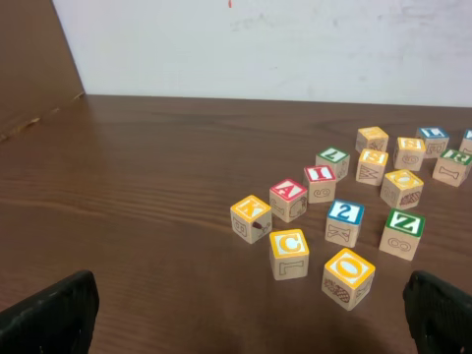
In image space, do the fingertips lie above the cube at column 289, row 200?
no
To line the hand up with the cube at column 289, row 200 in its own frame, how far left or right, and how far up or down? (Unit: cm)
4.2 right; 9.0 down
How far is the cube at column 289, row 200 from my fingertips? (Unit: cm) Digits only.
23.1
